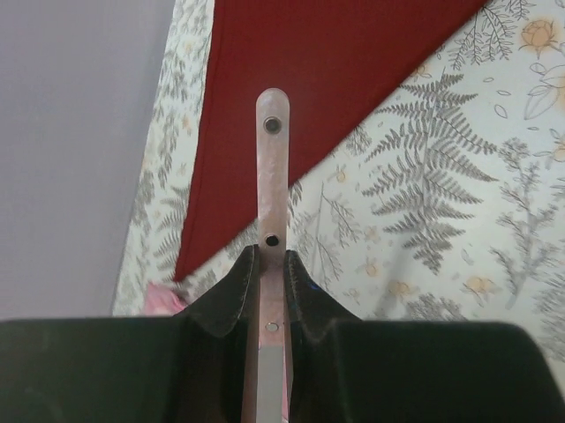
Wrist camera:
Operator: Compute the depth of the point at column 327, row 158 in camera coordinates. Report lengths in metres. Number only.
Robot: 0.328
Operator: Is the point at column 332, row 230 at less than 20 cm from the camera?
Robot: No
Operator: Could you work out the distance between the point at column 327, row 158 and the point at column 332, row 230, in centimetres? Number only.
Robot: 6.8
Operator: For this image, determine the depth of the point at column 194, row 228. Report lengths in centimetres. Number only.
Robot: 42.2
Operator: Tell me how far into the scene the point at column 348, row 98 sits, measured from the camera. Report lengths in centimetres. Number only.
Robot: 31.6
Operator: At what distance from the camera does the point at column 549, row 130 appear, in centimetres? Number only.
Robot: 23.5
